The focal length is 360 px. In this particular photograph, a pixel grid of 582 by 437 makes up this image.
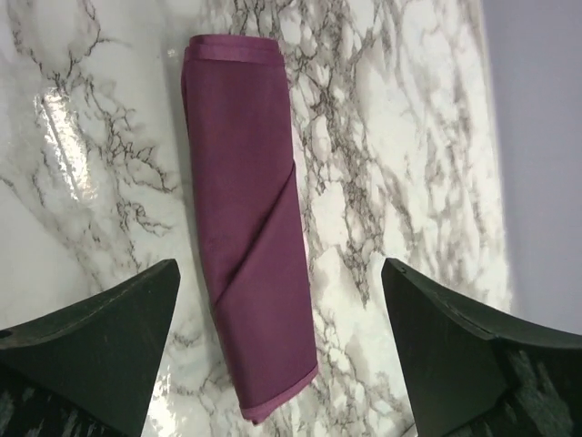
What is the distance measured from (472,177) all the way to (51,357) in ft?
1.710

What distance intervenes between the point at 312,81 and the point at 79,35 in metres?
0.172

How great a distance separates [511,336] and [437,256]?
0.392 meters

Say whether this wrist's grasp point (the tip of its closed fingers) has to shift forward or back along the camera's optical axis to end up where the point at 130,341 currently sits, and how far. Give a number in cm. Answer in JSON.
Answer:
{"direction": "back", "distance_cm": 4.3}

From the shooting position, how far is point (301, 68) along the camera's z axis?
292 millimetres

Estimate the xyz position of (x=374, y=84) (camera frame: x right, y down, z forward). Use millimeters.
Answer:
(80, -135, 353)

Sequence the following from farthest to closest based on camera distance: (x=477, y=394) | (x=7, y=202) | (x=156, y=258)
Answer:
(x=156, y=258) > (x=7, y=202) > (x=477, y=394)

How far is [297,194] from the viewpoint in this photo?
29.2 cm

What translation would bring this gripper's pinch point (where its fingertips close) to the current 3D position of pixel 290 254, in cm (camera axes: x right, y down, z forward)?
(0.4, 0.5, 11.4)

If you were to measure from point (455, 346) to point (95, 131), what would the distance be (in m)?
0.203

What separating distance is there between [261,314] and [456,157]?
354 millimetres

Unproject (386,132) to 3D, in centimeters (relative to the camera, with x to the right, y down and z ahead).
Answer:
(9.5, -9.0, 36.7)

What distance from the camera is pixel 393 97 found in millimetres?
374

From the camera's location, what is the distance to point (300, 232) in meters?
0.267

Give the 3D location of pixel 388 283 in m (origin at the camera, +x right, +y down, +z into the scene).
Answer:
(0.038, 0.025, 0.144)

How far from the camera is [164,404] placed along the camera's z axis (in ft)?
0.736

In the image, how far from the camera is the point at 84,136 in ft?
0.635

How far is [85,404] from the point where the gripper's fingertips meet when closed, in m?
0.082

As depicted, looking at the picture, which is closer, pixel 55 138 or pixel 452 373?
pixel 452 373

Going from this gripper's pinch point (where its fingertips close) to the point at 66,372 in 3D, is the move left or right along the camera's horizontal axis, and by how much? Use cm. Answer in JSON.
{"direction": "left", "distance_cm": 4.3}

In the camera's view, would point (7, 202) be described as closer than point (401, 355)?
No

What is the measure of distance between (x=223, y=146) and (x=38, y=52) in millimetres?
104

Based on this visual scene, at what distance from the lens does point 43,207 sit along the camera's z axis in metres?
0.183

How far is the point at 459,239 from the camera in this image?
1.551 ft

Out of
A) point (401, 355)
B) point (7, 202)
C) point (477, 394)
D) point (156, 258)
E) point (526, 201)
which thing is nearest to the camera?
point (477, 394)

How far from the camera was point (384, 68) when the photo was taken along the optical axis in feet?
1.193

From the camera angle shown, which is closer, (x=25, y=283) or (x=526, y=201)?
(x=25, y=283)
